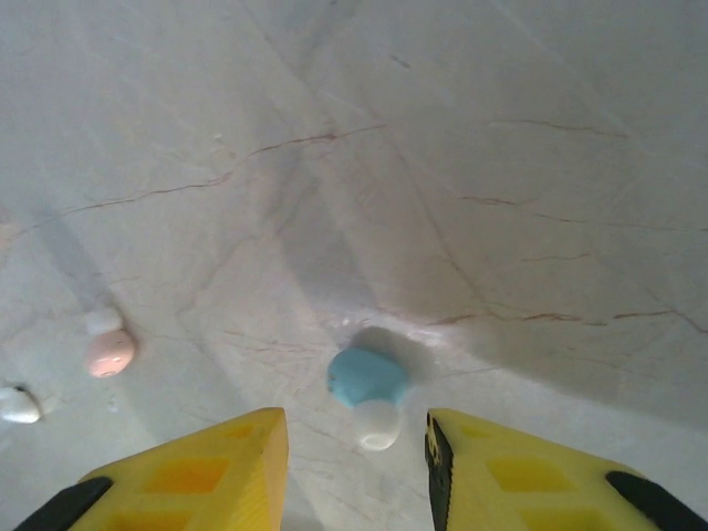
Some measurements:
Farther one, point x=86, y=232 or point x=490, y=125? Point x=86, y=232
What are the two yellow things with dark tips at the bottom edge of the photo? They are the fingers of the gripper.
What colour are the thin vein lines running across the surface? Reddish brown
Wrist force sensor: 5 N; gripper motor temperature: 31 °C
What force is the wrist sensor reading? The wrist force sensor reads 5 N.
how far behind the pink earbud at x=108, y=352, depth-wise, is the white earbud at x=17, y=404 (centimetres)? Around 5.7 cm
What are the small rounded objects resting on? They are resting on a marbled surface with thin veins running across it.
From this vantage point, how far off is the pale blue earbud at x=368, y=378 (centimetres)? Around 11.6 cm
